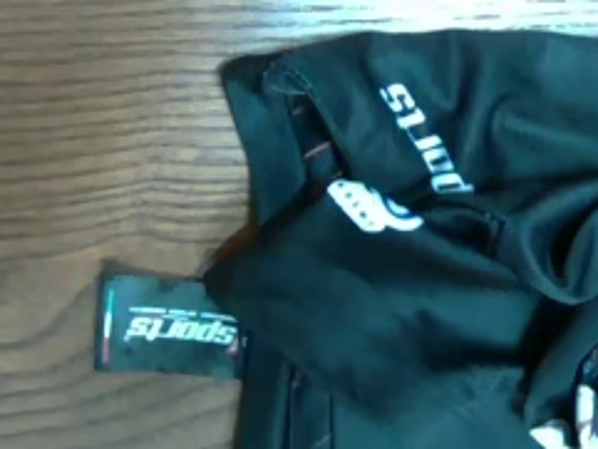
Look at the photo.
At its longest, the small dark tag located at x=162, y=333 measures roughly 1.7 inches.
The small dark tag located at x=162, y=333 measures 1.1 inches across.
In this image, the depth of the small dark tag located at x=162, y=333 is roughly 9.7 inches.
